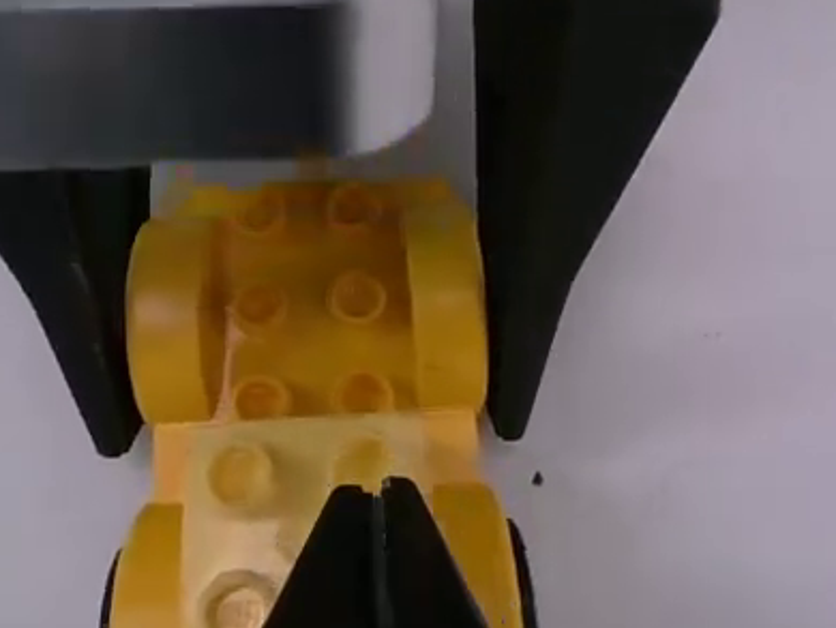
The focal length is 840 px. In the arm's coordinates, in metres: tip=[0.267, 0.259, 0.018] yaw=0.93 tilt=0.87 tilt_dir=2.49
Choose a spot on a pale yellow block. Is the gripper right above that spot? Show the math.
Pale yellow block: at (303, 494)
Where the gripper would land: (372, 554)
Gap right in the picture: about -0.010 m
Gap up in the picture: about 0.007 m
Picture right, in the arm's axes = (cos(yaw), sin(yaw)) = (cos(0.93), sin(0.93)) = (0.598, 0.802)
Picture up, in the arm's axes = (-sin(yaw), cos(yaw)) = (-0.802, 0.598)
Move = gap right * picture right + gap up * picture up = -0.010 * (0.598, 0.802) + 0.007 * (-0.802, 0.598) = (-0.012, -0.004) m
New position = tip + move = (0.267, 0.259) + (-0.012, -0.004) = (0.255, 0.255) m
Distance to move = sqrt((-0.012)^2 + (-0.004)^2) = 0.013 m
Lined up (within 0.02 m)? 0.013 < 0.02, so yes
